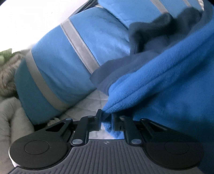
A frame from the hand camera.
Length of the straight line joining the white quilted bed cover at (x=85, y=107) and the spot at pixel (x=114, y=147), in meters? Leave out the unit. 0.29
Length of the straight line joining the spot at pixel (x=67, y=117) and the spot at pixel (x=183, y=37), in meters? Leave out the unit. 0.52
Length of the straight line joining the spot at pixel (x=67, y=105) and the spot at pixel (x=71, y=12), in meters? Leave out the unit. 0.65
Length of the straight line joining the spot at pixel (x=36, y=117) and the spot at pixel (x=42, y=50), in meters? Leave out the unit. 0.29
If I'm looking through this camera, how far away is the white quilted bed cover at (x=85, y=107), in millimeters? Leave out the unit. 338
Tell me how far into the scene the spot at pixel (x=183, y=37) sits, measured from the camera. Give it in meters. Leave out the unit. 0.22
